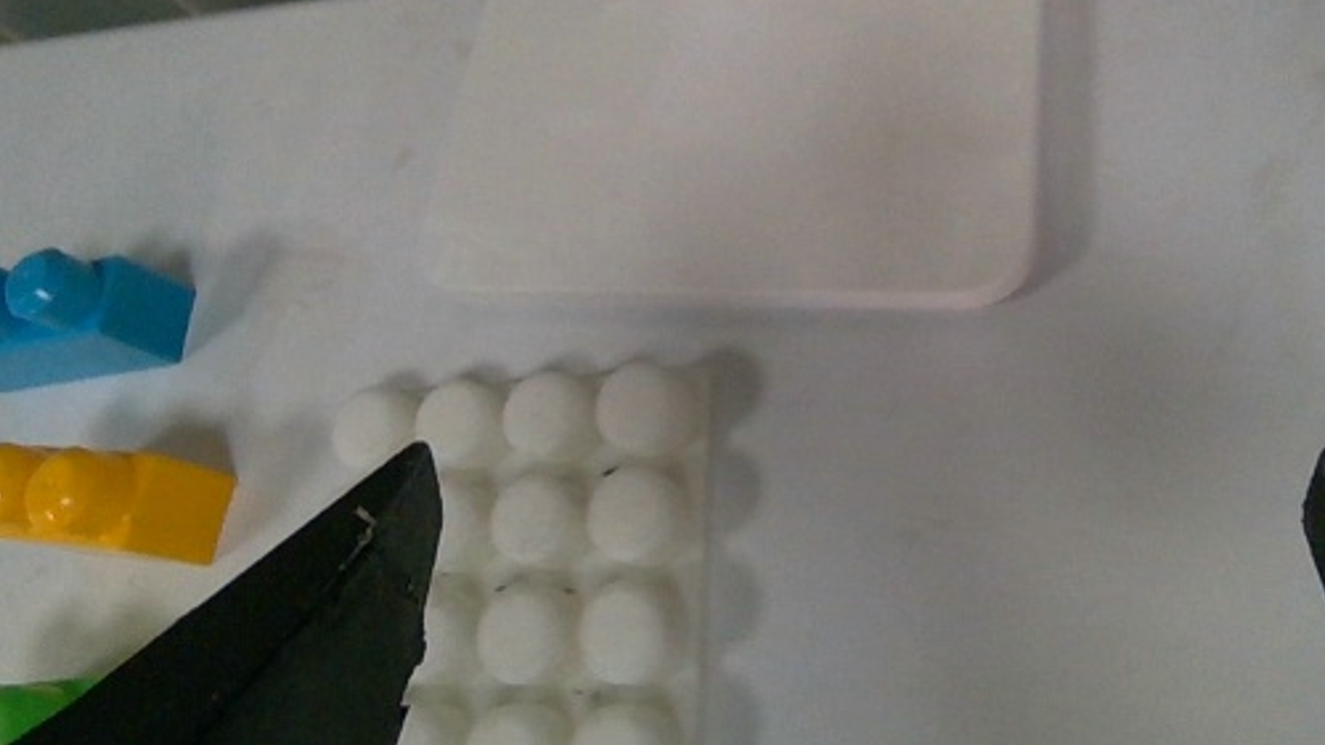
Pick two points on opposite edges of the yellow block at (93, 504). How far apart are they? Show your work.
Physical size ≈ 3.1 cm
Opposite edges: (88, 546), (100, 454)
Size in the image = √((100 - 88)² + (546 - 454)²) = 93 px
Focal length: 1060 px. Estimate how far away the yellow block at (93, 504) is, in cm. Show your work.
Depth = focal length · physical size / size in the image = 1060 · 3.1 / 93 = 35.3 cm
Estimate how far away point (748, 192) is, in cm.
35.2
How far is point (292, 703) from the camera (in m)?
0.074
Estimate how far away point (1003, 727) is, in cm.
27.1
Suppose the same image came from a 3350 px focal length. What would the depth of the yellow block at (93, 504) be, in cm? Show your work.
Depth = focal length · physical size / size in the image = 3350 · 3.1 / 93 = 111.7 cm
